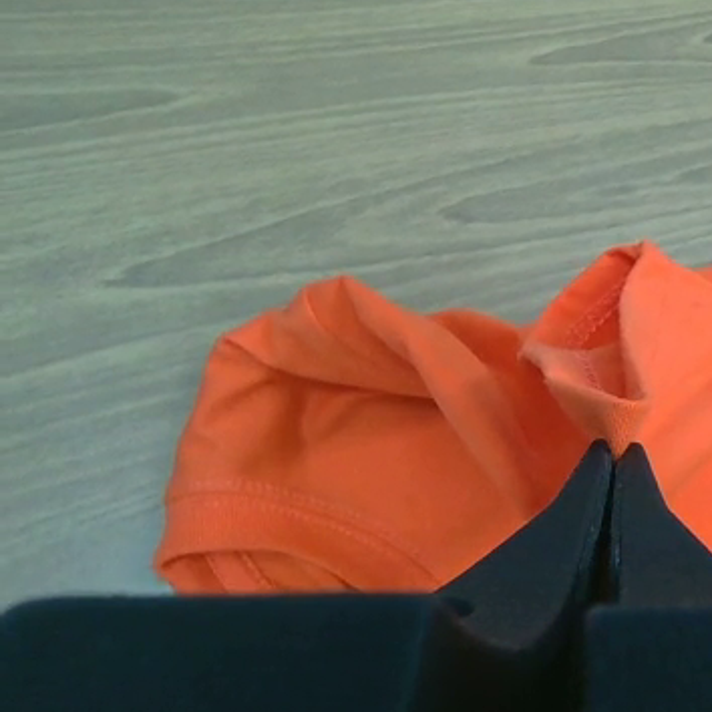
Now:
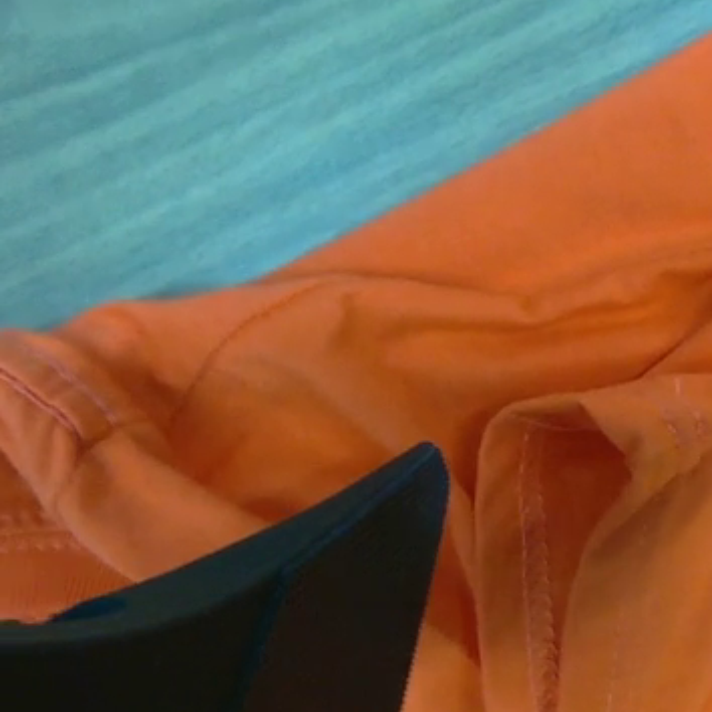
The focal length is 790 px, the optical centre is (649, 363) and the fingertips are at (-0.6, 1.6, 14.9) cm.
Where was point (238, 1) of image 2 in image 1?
[459, 243]
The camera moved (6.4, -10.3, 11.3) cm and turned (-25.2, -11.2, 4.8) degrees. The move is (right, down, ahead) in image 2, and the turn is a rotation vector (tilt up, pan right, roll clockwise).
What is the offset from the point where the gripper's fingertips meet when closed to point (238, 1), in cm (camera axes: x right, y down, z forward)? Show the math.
Match in image 1: (459, 243)
Lens distortion: small
Corrected for the turn = (459, 243) rotated by (25.2, 11.2, -4.8) degrees = (573, -142)
Parallax in x = 573 - 238 = 335 px
Pixels from centre = 573 - 649 = -76 px
Depth = (focal length · move right - pixels from centre · move ahead) / parallax = (790 · 6.4 - (-76) · 11.3) / 335 = (5056 - (-858.8)) / 335 = 5914.8 / 335 = 17.7 cm
Right of the camera ≈ -9.4 cm
Down from the camera ≈ -8.2 cm
From the fingertips = (right, down, depth) - fingertips = (-9.4, -8.2, 17.7) - (-0.6, 1.6, 14.9) = (-8.8, -9.8, 2.8) cm
Between the fingers? no
